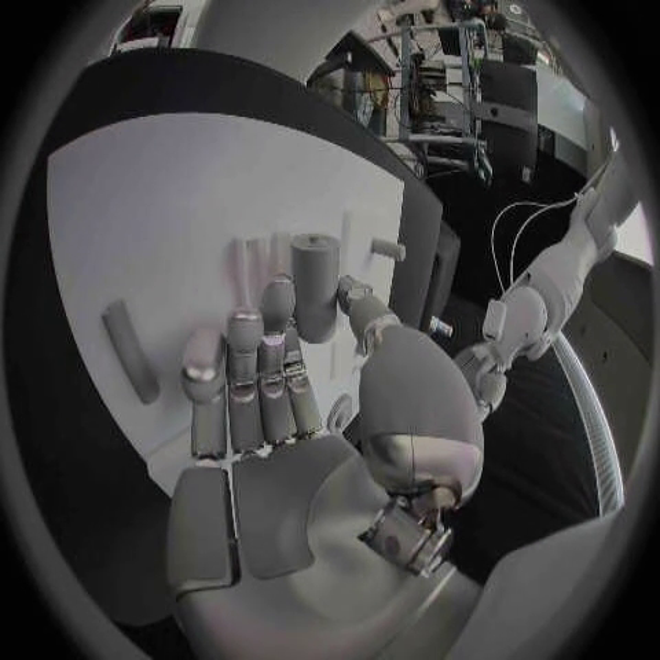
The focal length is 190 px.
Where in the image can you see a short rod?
(131,351)

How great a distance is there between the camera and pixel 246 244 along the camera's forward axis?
4.53 inches

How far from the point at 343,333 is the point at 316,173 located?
157 millimetres

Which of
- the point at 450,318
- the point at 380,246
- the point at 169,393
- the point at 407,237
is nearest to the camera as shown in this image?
the point at 169,393

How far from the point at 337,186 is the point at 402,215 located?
18.7cm

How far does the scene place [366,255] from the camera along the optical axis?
0.23m

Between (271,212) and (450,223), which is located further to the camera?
(450,223)

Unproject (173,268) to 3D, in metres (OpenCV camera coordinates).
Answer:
(-0.091, -0.030, 0.087)

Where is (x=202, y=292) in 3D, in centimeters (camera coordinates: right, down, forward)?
(-8.1, -2.0, 10.5)

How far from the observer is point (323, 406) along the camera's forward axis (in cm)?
27.6

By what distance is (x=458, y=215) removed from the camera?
81.40 inches

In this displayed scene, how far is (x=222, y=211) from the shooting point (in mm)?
99

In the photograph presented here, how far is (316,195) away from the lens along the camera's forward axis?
0.15m

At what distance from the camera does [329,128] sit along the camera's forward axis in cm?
13.6

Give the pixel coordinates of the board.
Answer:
[151,222]

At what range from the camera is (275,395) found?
4.00 inches

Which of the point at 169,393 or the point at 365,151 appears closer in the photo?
the point at 169,393

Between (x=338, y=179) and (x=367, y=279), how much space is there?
11.8 centimetres

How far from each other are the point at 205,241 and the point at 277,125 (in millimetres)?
88
